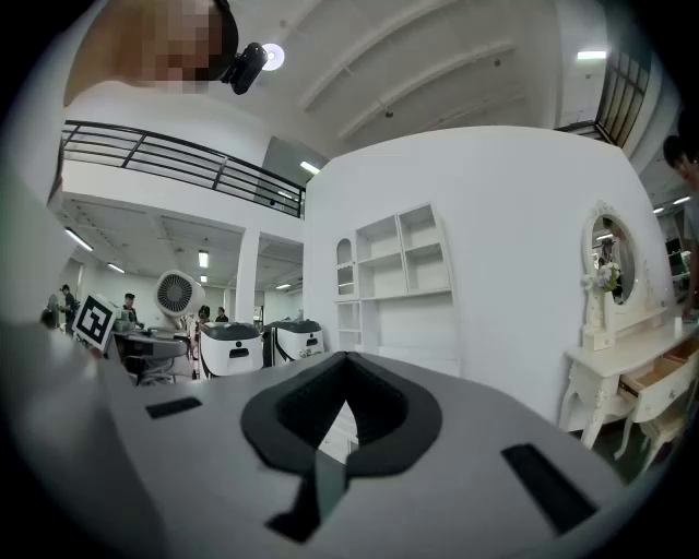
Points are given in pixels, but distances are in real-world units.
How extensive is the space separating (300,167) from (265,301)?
6.03 metres

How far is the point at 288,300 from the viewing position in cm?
703.4

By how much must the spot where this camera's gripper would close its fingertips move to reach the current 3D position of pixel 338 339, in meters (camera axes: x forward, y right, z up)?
(1.329, -0.095, -0.538)

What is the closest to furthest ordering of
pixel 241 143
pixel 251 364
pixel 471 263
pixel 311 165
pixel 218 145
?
pixel 471 263, pixel 251 364, pixel 218 145, pixel 241 143, pixel 311 165

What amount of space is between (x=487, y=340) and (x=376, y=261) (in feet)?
3.44

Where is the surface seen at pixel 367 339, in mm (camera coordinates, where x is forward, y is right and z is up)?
(1315, 152, -543)

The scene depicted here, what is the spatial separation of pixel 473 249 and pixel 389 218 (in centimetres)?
70.0

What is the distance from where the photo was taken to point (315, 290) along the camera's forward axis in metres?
2.32

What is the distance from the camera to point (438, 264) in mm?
1207

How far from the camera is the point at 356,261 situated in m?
1.41

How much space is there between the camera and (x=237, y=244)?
2895 millimetres

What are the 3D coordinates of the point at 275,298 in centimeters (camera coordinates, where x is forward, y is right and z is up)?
(728.3, -342.8, -115.6)

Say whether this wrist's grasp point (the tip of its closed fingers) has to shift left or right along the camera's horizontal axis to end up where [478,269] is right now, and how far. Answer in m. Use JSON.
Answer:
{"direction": "right", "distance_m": 0.943}

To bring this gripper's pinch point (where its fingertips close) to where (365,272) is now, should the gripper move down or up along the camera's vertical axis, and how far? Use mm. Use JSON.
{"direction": "up", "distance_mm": 66}

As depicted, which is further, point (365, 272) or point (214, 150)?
point (214, 150)

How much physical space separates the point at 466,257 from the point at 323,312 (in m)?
1.73

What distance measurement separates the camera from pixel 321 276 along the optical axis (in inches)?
88.30

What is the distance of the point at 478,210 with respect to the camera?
1032mm

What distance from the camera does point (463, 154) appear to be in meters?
1.11

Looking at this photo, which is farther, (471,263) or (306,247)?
(306,247)

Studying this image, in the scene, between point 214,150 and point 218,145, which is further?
point 218,145

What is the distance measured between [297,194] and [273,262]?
1.88m

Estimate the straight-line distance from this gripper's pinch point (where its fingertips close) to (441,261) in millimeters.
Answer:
1317

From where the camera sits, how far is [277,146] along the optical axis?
10.717 feet

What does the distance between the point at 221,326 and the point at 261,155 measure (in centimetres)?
337.2

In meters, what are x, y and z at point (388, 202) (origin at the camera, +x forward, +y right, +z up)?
(1.629, 0.409, 0.750)

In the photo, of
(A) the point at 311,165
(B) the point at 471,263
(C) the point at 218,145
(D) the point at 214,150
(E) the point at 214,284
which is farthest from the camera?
(E) the point at 214,284
